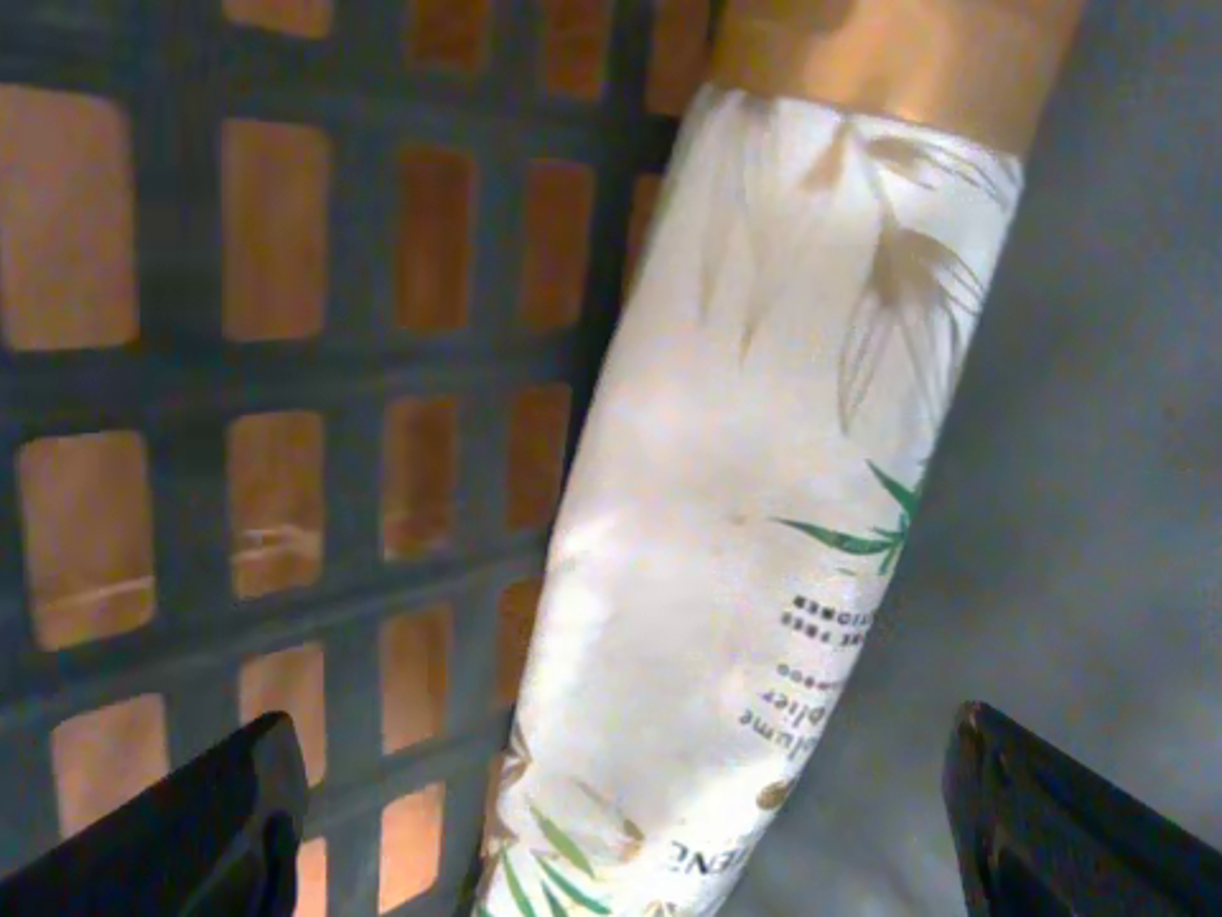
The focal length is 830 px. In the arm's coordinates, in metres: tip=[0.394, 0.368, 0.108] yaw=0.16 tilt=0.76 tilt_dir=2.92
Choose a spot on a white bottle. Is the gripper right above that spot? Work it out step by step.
White bottle: at (757, 436)
Spot straight below the gripper: (817, 636)
Gap right in the picture: about -0.008 m
Gap up in the picture: about 0.031 m
Picture right, in the arm's axes = (cos(yaw), sin(yaw)) = (cos(0.16), sin(0.16)) = (0.987, 0.159)
Picture up, in the arm's axes = (-sin(yaw), cos(yaw)) = (-0.159, 0.987)
Move = gap right * picture right + gap up * picture up = -0.008 * (0.987, 0.159) + 0.031 * (-0.159, 0.987) = (-0.013, 0.029) m
New position = tip + move = (0.394, 0.368) + (-0.013, 0.029) = (0.381, 0.397) m
Length of the move = sqrt((-0.013)^2 + 0.029^2) = 0.032 m
Lined up (within 0.02 m)? 0.032 >= 0.02, so no
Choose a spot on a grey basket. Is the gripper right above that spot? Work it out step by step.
Grey basket: at (118, 459)
Spot straight below the gripper: (817, 636)
Gap right in the picture: about -0.055 m
Gap up in the picture: about 0.031 m
Picture right, in the arm's axes = (cos(yaw), sin(yaw)) = (cos(0.16), sin(0.16)) = (0.987, 0.159)
Picture up, in the arm's axes = (-sin(yaw), cos(yaw)) = (-0.159, 0.987)
Move = gap right * picture right + gap up * picture up = -0.055 * (0.987, 0.159) + 0.031 * (-0.159, 0.987) = (-0.059, 0.022) m
New position = tip + move = (0.394, 0.368) + (-0.059, 0.022) = (0.335, 0.390) m
Length of the move = sqrt((-0.059)^2 + 0.022^2) = 0.063 m
Lined up (within 0.02 m)? 0.063 >= 0.02, so no
